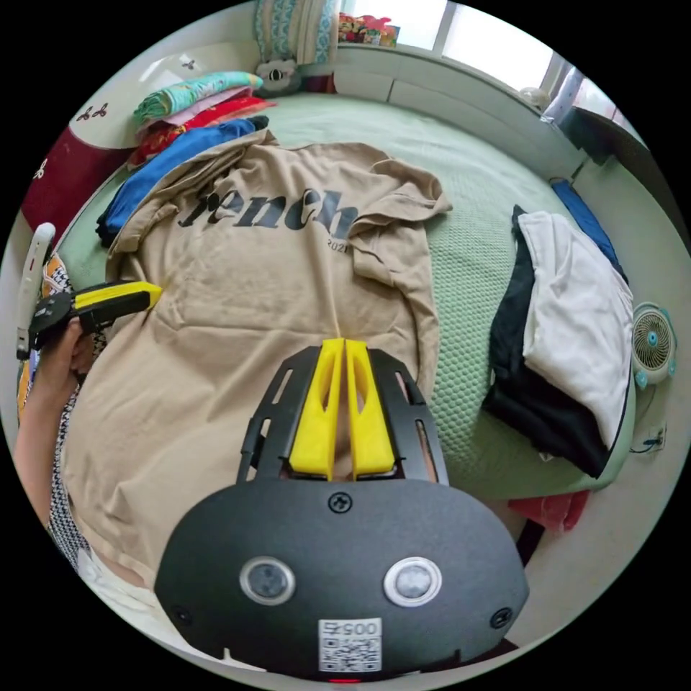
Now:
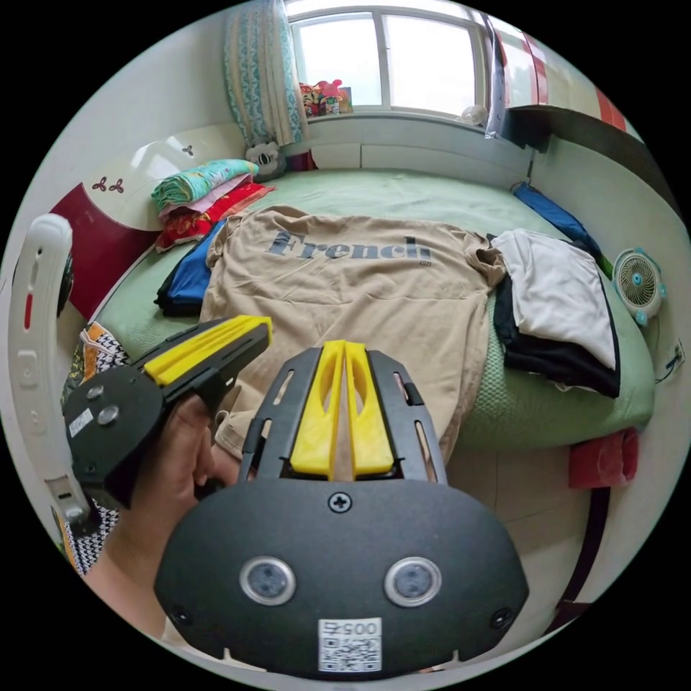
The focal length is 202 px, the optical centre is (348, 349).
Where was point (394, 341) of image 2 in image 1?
[316, 321]
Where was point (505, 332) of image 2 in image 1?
[503, 355]
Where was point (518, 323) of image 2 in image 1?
[527, 349]
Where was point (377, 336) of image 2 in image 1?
[293, 307]
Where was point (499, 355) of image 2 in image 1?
[481, 386]
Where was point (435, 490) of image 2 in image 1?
on the gripper
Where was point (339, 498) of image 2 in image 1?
on the gripper
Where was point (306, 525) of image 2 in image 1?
on the gripper
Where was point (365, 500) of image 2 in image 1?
on the gripper
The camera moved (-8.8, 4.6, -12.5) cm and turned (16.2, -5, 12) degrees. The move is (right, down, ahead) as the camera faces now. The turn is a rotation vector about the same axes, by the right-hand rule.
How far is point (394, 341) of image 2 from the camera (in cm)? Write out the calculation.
Match in image 1: (316, 321)
Lens distortion: small
Corrected for the turn = (316, 321) rotated by (-16.2, 5, -12) degrees = (335, 384)
Shift in x = 335 - 394 = -59 px
Pixels from centre = 335 - 348 = -13 px
Depth = (focal length * move right - pixels from centre * move ahead) / shift = (202 * (-8.8) - (-13) * (-12.5)) / (-59) = (-1777.6 - 162.5) / (-59) = -1940.1 / (-59) = 32.9 cm
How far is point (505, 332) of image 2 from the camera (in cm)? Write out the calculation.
Match in image 1: (503, 355)
Lens distortion: too large to triangulate
Depth ≈ 28.1 cm
